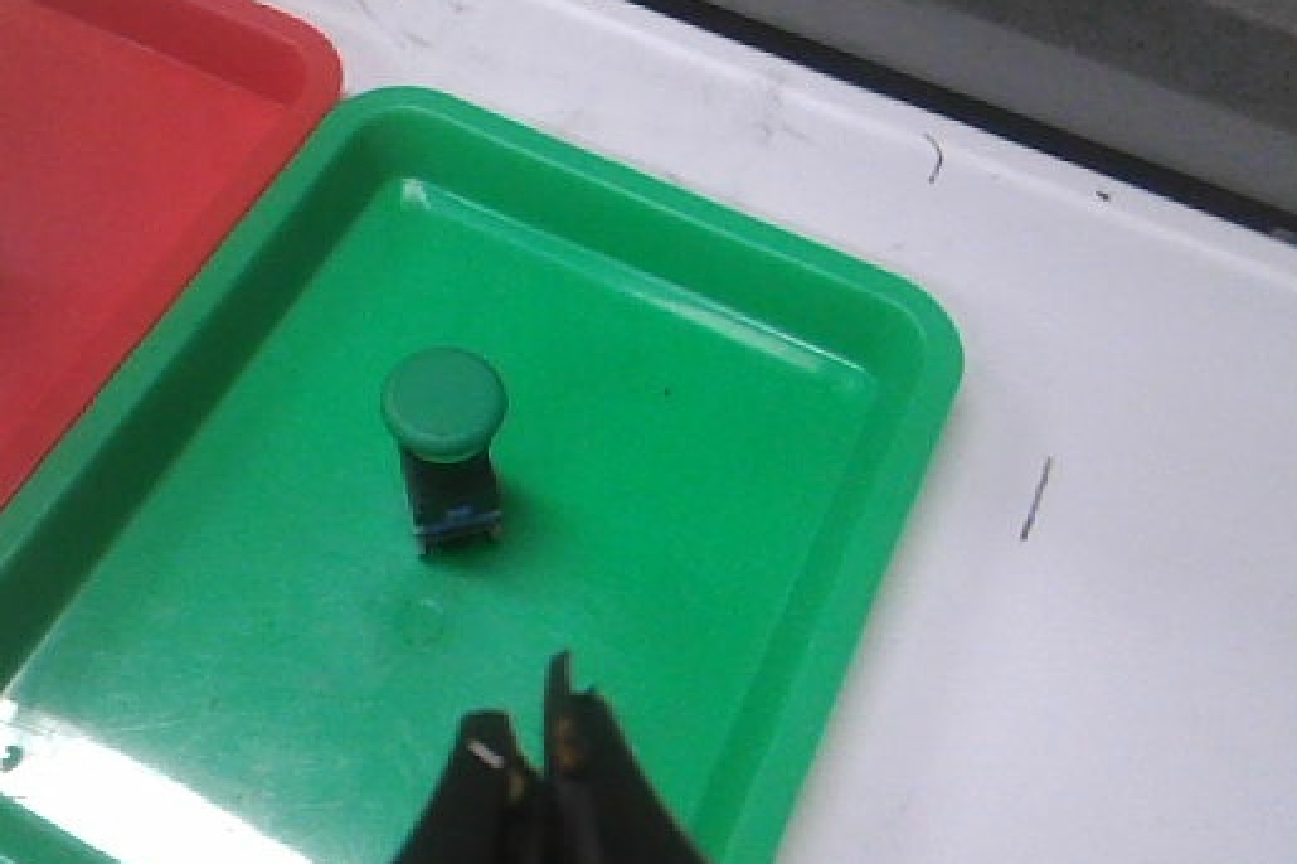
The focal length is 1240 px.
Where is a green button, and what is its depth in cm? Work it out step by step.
Position in the image: (441, 394)
Edges: (384, 405), (504, 405)
Apparent size = 504 − 384 = 120 px
Physical size ≈ 3.6 cm
Depth = focal length × physical size ÷ apparent size = 1240 × 3.6 ÷ 120 = 37.2 cm
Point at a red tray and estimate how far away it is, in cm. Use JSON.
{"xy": [61, 114], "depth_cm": 51.8}
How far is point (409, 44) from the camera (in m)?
0.556
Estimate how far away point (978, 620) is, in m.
0.424
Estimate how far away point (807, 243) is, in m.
0.466
